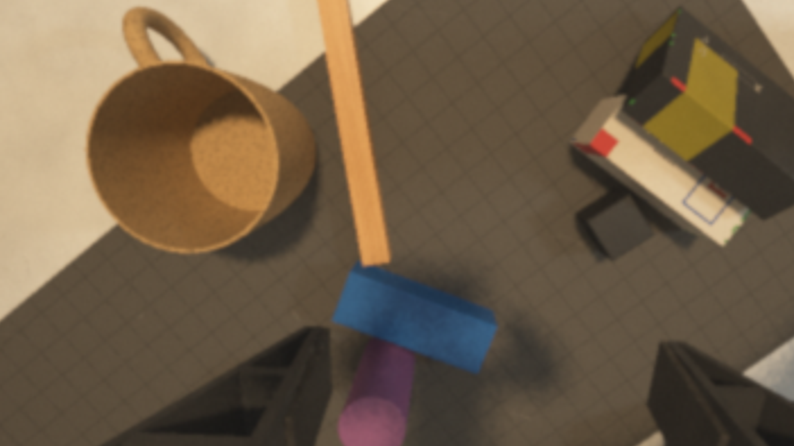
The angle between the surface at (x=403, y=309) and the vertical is 89 degrees.
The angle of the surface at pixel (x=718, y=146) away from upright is 47 degrees.
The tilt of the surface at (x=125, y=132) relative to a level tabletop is 89 degrees.
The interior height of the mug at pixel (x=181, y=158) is 8 centimeters.
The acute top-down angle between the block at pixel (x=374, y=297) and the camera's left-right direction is 20 degrees.
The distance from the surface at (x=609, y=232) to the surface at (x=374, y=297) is 14 centimeters.
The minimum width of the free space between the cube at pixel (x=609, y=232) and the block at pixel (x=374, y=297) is 8 centimeters.
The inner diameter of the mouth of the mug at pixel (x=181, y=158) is 8 centimeters.
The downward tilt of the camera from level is 78 degrees.
